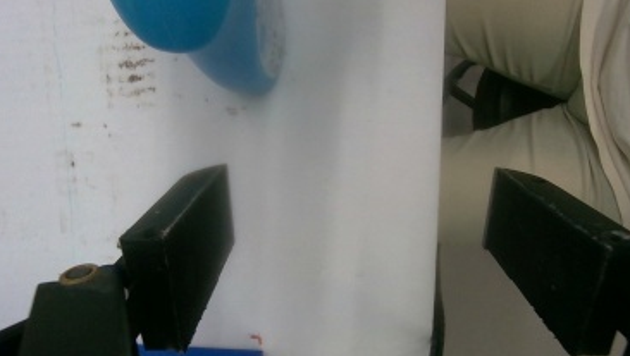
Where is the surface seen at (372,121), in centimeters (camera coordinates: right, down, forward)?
(4.5, -4.4, 28.8)

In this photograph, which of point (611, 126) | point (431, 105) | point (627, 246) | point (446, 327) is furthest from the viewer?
point (446, 327)

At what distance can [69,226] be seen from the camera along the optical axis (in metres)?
0.306

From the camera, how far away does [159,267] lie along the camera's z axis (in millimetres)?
70

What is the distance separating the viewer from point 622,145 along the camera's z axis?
37.7cm

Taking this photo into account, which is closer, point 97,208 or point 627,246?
point 627,246

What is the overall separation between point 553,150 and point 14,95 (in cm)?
51.8

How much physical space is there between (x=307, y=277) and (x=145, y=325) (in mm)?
236

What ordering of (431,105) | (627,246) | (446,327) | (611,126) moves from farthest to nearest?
1. (446,327)
2. (611,126)
3. (431,105)
4. (627,246)

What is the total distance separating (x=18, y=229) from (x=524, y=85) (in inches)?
23.05

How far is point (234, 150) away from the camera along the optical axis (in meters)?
0.295

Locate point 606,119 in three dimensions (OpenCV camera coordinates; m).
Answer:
(0.310, -0.062, 0.388)

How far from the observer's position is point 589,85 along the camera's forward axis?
395 mm

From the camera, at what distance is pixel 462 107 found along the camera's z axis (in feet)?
2.791

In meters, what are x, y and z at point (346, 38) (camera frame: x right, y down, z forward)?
(0.024, -0.106, 0.282)

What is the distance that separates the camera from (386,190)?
29.4cm

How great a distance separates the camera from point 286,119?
291 millimetres

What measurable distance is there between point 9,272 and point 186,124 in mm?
197

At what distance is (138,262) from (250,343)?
0.888 feet

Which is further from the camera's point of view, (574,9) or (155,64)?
(574,9)

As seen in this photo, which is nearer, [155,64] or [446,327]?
[155,64]

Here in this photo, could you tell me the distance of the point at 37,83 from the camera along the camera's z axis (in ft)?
0.968

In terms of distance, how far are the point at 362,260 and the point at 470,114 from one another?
2.214 ft
